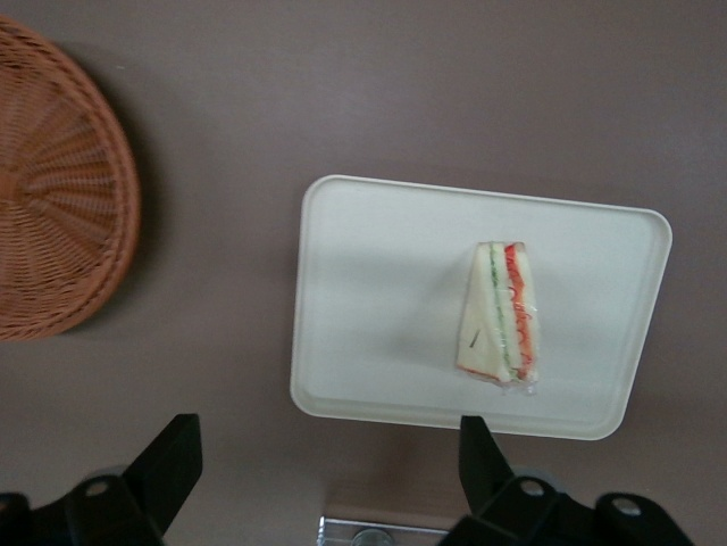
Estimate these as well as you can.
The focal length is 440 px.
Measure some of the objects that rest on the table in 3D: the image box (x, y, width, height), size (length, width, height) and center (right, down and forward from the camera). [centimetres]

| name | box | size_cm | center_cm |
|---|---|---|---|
| clear plastic object | [457, 241, 83, 154] | [12.6, 5.5, 10.3] | [13.1, 4.0, 41.9] |

